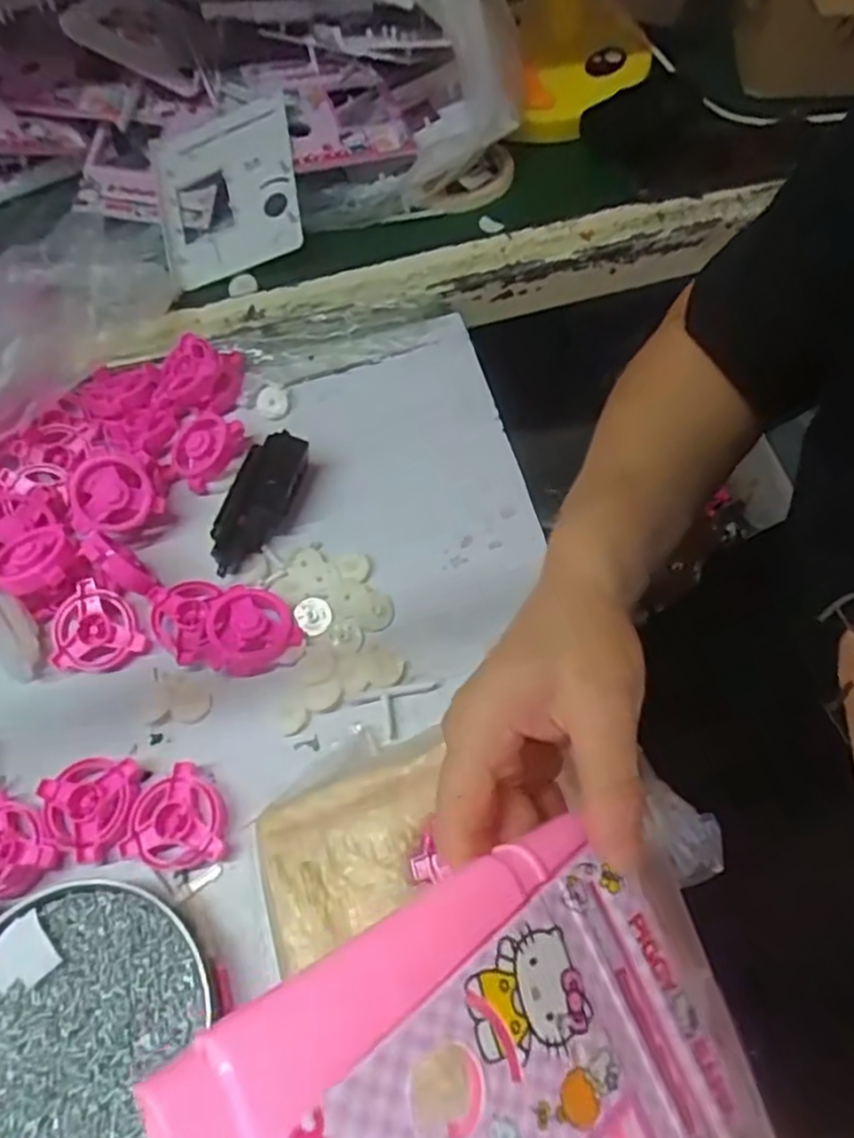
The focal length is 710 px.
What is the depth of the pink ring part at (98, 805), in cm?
39.2
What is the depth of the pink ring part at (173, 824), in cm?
38.3
